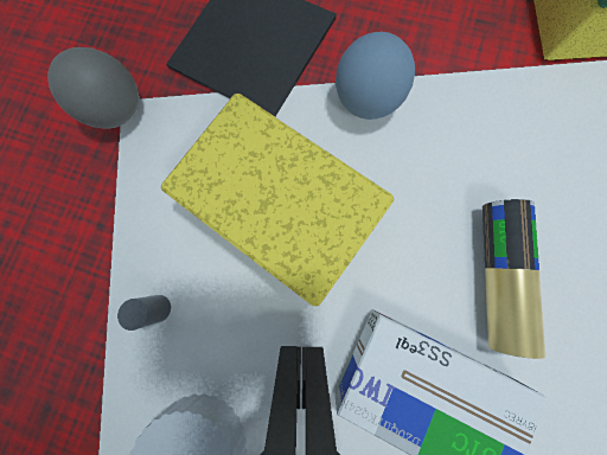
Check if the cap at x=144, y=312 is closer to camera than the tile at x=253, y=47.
Yep
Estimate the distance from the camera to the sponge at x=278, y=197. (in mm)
The camera is 124 millimetres from the sponge at x=278, y=197.
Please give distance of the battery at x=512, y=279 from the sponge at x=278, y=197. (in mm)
Somewhere around 111 millimetres.
